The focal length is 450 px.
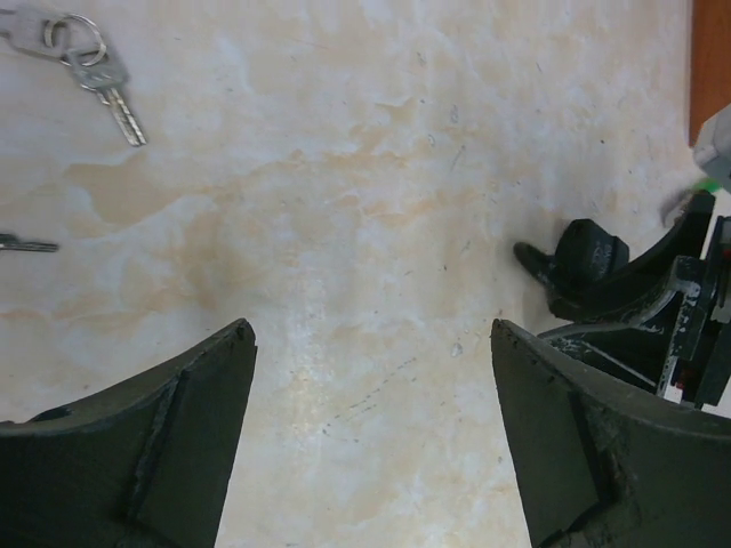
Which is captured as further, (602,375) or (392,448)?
(392,448)

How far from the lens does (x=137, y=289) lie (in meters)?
0.188

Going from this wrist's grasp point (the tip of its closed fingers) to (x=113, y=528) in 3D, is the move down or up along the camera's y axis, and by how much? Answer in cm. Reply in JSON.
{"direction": "down", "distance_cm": 2.3}

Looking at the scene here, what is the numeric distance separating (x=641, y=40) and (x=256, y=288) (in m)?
0.392

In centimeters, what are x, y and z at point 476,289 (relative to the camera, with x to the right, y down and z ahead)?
(6.8, 1.0, 28.8)

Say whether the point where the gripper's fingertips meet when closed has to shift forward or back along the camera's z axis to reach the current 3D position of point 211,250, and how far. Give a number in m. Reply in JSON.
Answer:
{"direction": "forward", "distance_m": 0.054}

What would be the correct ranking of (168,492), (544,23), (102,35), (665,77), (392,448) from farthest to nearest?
1. (665,77)
2. (544,23)
3. (392,448)
4. (102,35)
5. (168,492)

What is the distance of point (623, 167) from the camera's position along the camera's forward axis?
14.59 inches

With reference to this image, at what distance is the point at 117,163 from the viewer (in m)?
0.182

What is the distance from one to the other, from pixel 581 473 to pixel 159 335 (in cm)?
17.2

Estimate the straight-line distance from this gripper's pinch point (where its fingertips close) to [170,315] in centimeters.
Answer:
10.0

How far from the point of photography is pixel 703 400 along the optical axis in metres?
0.233

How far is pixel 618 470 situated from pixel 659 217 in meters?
0.410

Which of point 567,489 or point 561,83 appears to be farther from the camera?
point 561,83

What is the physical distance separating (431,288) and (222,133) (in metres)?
0.143

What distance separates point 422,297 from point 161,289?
142 millimetres

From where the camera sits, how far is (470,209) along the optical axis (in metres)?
0.283

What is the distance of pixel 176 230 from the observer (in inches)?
7.67

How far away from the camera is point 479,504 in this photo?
29.6 centimetres

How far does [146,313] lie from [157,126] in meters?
0.080

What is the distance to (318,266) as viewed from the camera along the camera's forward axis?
0.231 metres

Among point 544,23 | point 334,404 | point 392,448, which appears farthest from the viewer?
point 544,23

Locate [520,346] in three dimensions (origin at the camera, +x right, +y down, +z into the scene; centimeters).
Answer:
(4.0, 1.9, 11.9)

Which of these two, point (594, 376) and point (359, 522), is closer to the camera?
point (594, 376)

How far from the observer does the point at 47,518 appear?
60 millimetres

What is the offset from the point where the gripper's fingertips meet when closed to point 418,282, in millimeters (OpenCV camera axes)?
(27, -14, 115)

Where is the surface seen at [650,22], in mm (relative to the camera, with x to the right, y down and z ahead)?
(244, -221, 386)
